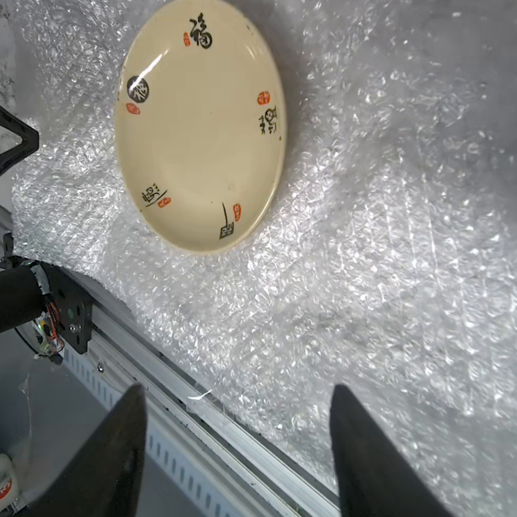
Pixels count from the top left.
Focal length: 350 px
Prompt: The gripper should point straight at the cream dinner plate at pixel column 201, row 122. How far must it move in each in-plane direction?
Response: left 2.8 centimetres, up 2.9 centimetres

